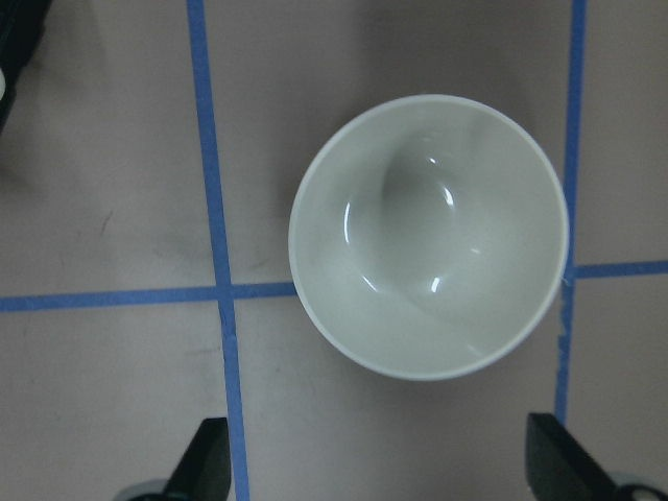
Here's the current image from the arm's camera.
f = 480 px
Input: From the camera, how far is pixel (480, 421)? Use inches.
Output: 14.2 in
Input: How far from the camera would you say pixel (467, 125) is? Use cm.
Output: 26.5 cm
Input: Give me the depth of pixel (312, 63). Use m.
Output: 0.296 m
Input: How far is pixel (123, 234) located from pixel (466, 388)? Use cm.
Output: 26.0 cm
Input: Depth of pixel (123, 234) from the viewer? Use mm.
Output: 308 mm
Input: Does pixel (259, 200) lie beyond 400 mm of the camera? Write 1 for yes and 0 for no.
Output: 0
